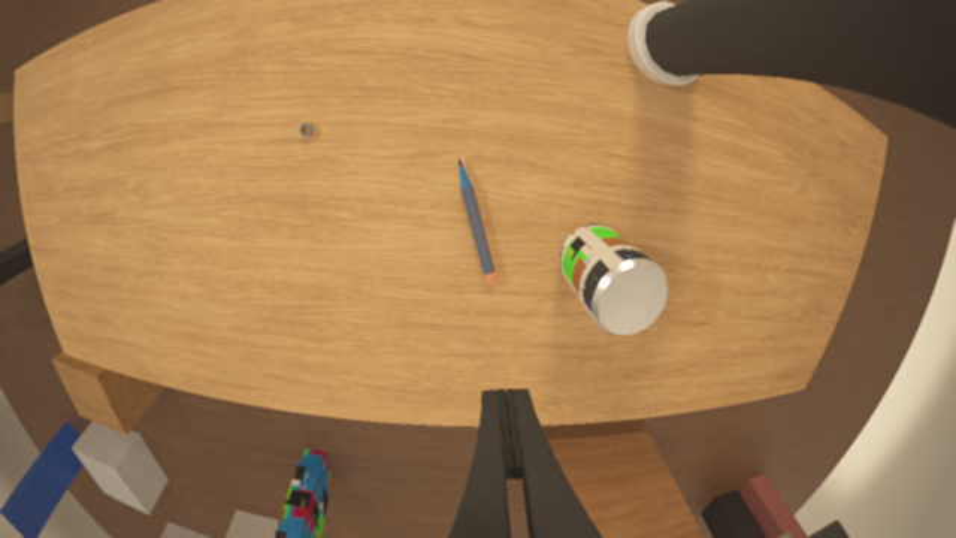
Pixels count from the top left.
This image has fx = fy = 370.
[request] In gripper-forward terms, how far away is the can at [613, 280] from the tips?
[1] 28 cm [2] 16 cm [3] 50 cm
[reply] 2
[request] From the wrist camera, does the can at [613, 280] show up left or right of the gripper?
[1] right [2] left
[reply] 1
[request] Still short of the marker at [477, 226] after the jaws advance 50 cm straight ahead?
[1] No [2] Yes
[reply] 1
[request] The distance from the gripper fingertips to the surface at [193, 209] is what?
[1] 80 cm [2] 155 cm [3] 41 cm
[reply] 3
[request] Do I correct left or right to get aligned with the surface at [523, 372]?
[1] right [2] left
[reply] 1
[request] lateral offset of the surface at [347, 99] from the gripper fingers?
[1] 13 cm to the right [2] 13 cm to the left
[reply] 2
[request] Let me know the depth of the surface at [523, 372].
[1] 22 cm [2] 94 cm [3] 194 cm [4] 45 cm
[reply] 4
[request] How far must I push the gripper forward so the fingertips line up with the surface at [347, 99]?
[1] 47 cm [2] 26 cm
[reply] 2
